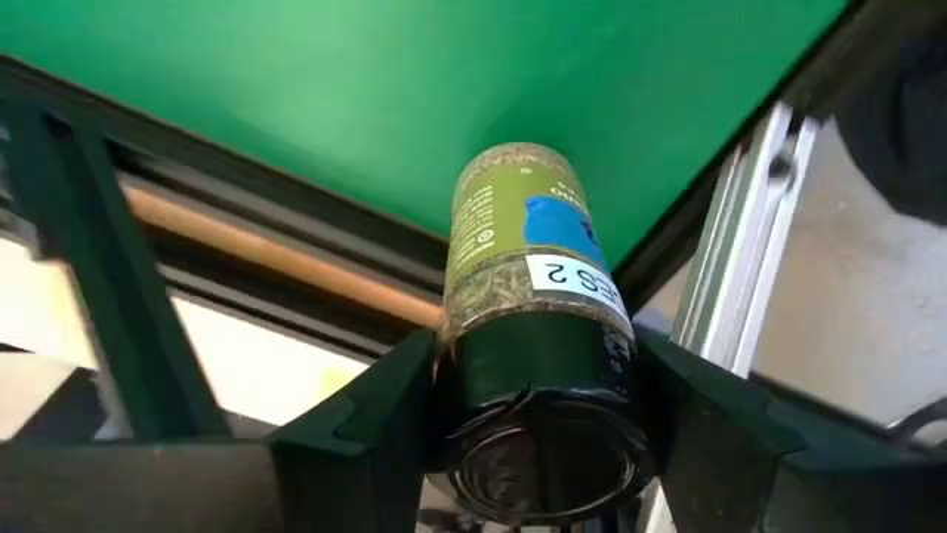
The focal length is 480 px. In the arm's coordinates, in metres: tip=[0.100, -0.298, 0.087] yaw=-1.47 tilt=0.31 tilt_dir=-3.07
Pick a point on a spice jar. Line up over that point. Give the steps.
Spice jar: at (527, 236)
Where the gripper would land: (522, 355)
Offset right in the picture ~ 0.001 m
Offset up in the picture ~ 0.022 m
Picture right, in the arm's axes = (cos(yaw), sin(yaw)) = (cos(-1.47), sin(-1.47)) = (0.101, -0.995)
Picture up, in the arm's axes = (-sin(yaw), cos(yaw)) = (0.995, 0.101)
Move = offset right * picture right + offset up * picture up = 0.001 * (0.101, -0.995) + 0.022 * (0.995, 0.101) = (0.022, 0.001) m
Goal = tip + move = (0.100, -0.298) + (0.022, 0.001) = (0.122, -0.297) m
Length of the move = sqrt(0.022**2 + 0.001**2) = 0.022 m
Lined up already (within 0.02 m)? 0.022 >= 0.02, so no
